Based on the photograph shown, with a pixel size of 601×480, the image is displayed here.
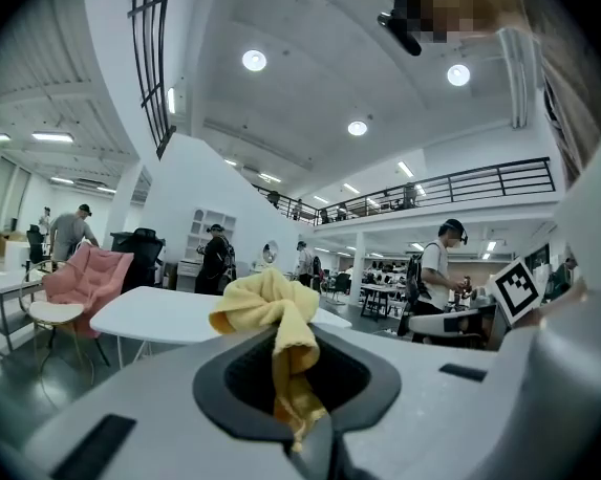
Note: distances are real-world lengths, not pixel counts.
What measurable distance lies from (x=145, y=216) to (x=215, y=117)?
15.517ft

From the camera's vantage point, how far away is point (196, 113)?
3680 millimetres

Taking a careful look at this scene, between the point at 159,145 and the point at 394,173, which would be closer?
the point at 159,145

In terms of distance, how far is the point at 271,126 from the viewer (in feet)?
16.898

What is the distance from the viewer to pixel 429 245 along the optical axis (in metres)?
1.274

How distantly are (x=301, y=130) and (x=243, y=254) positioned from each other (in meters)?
4.848

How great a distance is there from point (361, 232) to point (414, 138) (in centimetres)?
342.6

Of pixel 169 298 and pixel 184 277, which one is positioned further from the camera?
pixel 184 277

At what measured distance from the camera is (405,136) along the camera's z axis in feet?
13.257

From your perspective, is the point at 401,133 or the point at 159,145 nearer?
the point at 159,145

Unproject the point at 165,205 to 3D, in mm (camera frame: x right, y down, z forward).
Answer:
(-2798, -746, 2646)

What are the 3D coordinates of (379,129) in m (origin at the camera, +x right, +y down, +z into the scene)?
(2.614, -3.668, 4.413)

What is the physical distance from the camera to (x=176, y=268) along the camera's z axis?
2.449 metres

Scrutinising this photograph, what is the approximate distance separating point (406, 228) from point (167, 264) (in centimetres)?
550.3

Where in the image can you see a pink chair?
(86,280)

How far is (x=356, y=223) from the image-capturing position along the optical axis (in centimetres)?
506.7

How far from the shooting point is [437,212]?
3.062 metres

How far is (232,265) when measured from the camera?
2.582m

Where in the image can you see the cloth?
(270,305)
